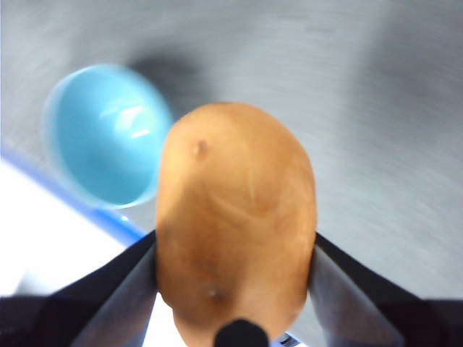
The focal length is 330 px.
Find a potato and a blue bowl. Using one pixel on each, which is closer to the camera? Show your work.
Potato: pixel (235, 217), depth ≈ 9.4 cm
Blue bowl: pixel (105, 133), depth ≈ 32.1 cm
Depths: 9.4 < 32.1
Answer: potato
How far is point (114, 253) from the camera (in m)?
0.365
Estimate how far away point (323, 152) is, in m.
0.275
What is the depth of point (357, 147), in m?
0.267
